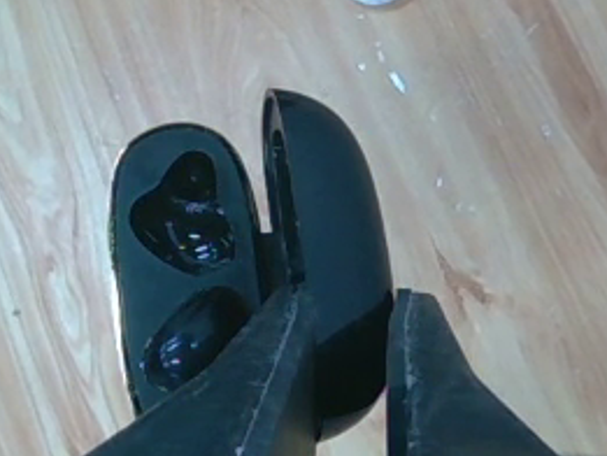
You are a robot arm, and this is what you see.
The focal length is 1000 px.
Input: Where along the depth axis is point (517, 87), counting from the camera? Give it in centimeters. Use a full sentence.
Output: Seen from the camera, point (517, 87) lies at a depth of 34.0 cm.
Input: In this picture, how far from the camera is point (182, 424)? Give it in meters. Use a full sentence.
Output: The range from the camera to point (182, 424) is 0.095 m.
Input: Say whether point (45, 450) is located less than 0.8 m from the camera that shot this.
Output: yep
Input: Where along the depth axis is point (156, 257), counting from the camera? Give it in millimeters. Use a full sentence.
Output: Measured from the camera, point (156, 257) is 155 mm away.
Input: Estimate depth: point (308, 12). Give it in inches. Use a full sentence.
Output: The distance from the camera to point (308, 12) is 14.0 in.
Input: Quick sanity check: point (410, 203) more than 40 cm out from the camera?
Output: nope
